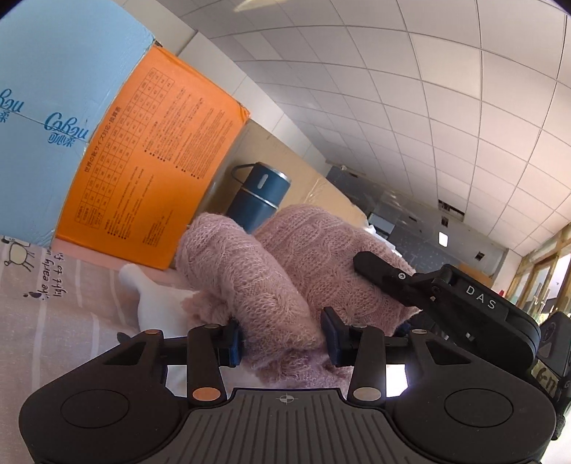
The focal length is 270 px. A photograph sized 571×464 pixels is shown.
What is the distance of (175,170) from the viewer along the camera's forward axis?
361mm

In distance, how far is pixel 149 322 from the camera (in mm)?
201

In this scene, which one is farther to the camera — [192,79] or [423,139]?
[423,139]

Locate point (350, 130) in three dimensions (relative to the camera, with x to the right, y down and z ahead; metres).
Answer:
(1.035, -1.641, 4.108)

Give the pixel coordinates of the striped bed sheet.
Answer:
(48, 307)

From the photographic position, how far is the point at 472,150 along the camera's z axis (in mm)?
2494

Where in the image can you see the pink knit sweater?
[272, 274]

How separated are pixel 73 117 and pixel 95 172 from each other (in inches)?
4.02

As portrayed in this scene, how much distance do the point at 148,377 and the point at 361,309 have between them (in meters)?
0.157

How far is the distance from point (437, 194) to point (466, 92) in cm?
277.0

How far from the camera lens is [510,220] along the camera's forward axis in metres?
3.128

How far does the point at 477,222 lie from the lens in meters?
4.079

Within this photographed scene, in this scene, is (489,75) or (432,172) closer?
(489,75)

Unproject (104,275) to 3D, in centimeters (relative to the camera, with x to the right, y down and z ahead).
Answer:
(-21.3, 4.8, 26.9)

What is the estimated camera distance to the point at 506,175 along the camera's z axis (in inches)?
92.93

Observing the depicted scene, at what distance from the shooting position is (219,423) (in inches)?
1.88

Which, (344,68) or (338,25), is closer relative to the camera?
(338,25)

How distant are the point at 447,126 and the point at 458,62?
1.026 m

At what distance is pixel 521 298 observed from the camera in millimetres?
3364
